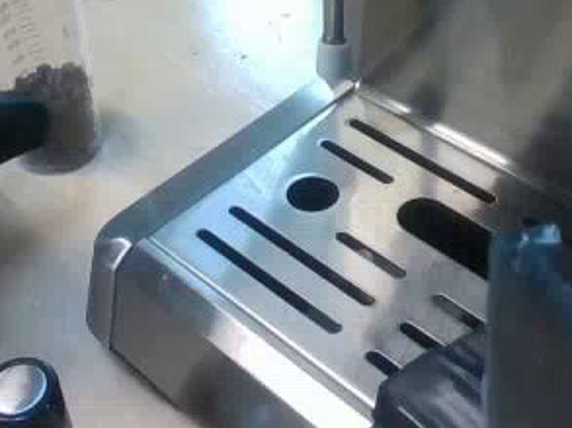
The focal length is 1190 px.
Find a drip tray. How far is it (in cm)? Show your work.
Pixel: (307, 258)
Edges: (181, 408), (418, 128)
Span in the image = sqrt((418 - 181)^2 + (408 - 128)^2) = 367 px
Actual span ≈ 13.4 cm
Distance from the camera = focal length * actual span / span in the image = 1190 * 13.4 / 367 = 43.4 cm
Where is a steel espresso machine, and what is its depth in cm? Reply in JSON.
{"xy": [520, 165], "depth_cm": 42.2}
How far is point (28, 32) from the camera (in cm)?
48.6
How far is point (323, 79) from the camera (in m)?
0.440
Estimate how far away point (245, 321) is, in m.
0.384
